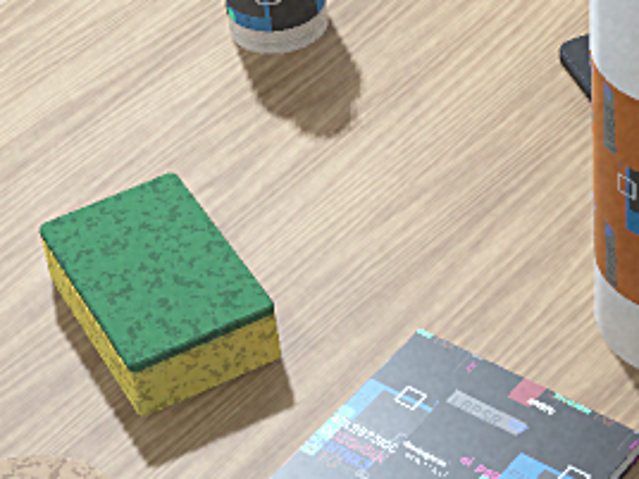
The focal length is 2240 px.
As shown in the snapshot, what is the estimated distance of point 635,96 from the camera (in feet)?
2.948

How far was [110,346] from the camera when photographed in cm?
100.7

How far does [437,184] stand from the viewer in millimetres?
1108

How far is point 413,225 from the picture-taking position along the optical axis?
108.8 centimetres

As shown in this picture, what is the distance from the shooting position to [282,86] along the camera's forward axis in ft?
3.862
